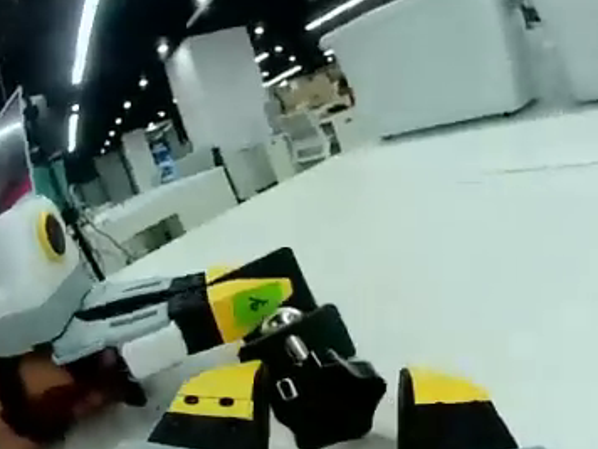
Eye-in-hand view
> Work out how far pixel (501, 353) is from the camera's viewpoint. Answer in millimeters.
around 122 mm
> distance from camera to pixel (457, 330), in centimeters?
around 14.9 cm
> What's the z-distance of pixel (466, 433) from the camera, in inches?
around 2.5 in
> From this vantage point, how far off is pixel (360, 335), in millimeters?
around 179 mm
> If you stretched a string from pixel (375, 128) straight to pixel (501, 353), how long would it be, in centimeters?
around 72.7 cm
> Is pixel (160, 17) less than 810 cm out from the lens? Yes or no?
yes
